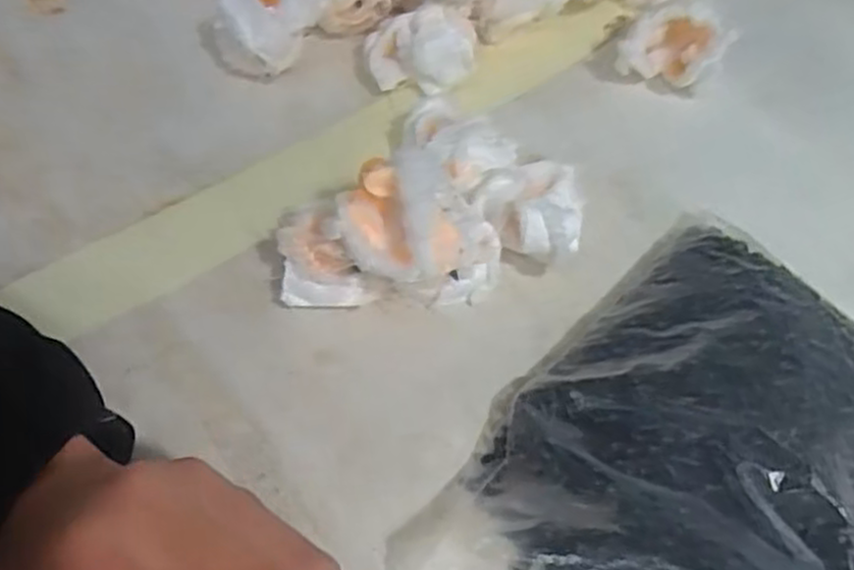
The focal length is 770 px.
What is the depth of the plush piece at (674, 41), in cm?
44.3
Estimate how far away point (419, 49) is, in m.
0.416
